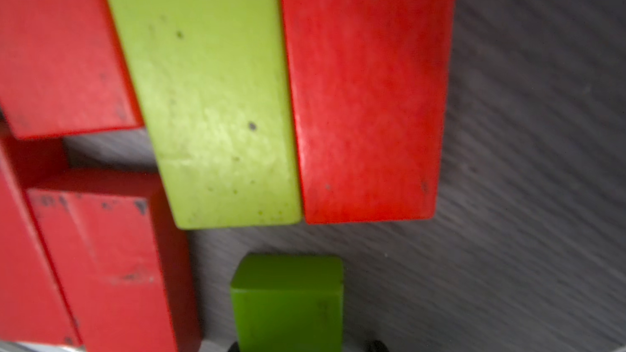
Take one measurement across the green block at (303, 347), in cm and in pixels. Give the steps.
Physical size ~ 2.9 cm
Endpoints: (239, 346), (342, 348)
Size in the image = sqrt((342 - 239)**2 + (348 - 346)**2) = 103 px
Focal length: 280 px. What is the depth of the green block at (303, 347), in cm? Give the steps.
Distance from the camera = focal length * physical size / size in the image = 280 * 2.9 / 103 = 7.9 cm
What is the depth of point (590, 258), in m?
0.073
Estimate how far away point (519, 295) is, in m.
0.080
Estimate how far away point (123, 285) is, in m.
0.072
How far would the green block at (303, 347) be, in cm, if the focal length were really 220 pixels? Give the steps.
Distance from the camera = focal length * physical size / size in the image = 220 * 2.9 / 103 = 6.2 cm
